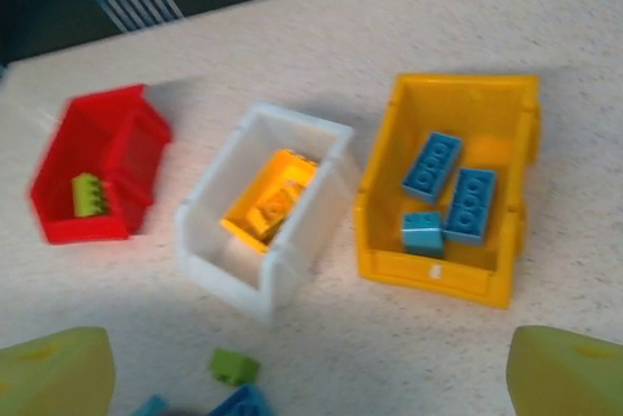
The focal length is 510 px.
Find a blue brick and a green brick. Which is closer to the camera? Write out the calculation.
Blue brick: pixel (434, 163), depth: about 46.6 cm
Green brick: pixel (231, 368), depth: about 41.8 cm
Depths: 41.8 < 46.6
Closer: green brick
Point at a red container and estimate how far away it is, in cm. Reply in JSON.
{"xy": [101, 140], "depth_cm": 67.0}
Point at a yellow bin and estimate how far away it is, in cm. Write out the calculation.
Location: (492, 111)
Endpoints: (428, 290), (462, 76)
Apparent span = sqrt((462 - 428)^2 + (290 - 76)^2) = 217 px
Real span: about 18.0 cm
Distance = focal length * real span / apparent span = 510 * 18.0 / 217 = 42.3 cm
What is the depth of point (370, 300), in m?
0.439
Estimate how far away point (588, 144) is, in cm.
44.2
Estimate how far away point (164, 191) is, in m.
0.604
